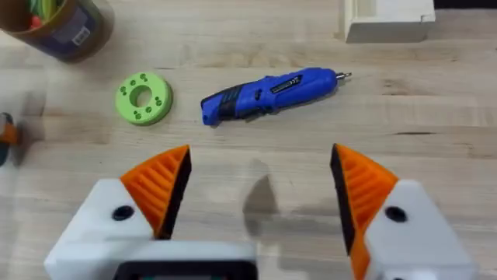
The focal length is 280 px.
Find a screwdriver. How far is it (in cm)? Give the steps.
Pixel: (267, 92)
Edges: (201, 113), (349, 73)
Span in pixels = sqrt((349 - 201)^2 + (113 - 73)^2) = 153 px
Actual span ≈ 23.0 cm
Depth = focal length * actual span / span in pixels = 280 * 23.0 / 153 = 42.1 cm
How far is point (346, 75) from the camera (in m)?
0.430
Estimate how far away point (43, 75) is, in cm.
51.4
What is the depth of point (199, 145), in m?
0.442
